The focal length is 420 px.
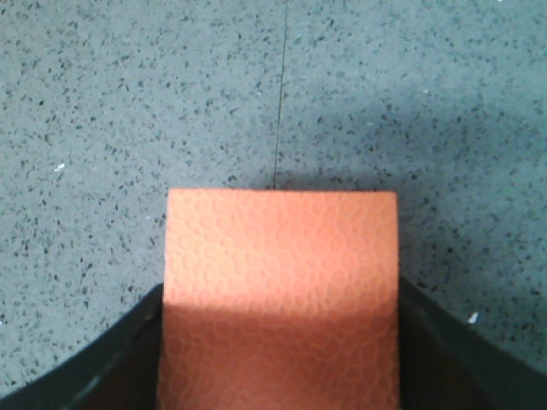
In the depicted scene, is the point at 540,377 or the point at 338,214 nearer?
the point at 540,377

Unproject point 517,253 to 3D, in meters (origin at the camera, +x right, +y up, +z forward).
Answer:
(0.094, -0.022, 0.162)

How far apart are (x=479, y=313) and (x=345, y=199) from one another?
9.1 centimetres

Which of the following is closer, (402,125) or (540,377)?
(540,377)

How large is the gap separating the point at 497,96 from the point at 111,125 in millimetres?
165

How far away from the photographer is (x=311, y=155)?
177 millimetres

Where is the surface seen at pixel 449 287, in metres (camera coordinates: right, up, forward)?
(0.068, -0.035, 0.162)

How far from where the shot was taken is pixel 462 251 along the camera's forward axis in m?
0.164

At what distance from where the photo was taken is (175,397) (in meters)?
0.097

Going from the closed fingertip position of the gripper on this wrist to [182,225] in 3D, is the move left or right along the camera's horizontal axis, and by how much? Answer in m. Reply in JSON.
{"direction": "left", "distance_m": 0.025}

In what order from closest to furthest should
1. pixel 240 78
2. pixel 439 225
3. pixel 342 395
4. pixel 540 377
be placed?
pixel 540 377 → pixel 342 395 → pixel 439 225 → pixel 240 78

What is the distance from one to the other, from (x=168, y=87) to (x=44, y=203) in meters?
0.074

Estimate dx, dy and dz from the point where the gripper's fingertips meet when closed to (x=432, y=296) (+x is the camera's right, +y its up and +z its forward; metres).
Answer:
(0.059, -0.007, 0.045)

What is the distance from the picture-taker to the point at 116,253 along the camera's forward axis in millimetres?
176

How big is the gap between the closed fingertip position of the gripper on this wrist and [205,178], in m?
0.080

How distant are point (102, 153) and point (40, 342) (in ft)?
0.268

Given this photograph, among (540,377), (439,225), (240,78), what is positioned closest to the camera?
(540,377)

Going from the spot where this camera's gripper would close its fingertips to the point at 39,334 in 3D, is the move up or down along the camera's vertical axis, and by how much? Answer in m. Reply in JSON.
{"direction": "down", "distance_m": 0.025}

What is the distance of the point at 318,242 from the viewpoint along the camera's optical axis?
0.101 m

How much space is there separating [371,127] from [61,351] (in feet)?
0.510

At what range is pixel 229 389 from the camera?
9.8 centimetres

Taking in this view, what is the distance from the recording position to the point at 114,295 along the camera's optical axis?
0.173 metres

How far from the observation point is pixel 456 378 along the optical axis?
0.233ft

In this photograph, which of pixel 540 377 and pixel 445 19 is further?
pixel 445 19

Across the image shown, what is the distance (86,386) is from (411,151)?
0.477 feet

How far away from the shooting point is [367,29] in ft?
0.612

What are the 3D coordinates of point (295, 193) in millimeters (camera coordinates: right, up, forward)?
(6, 0, 106)
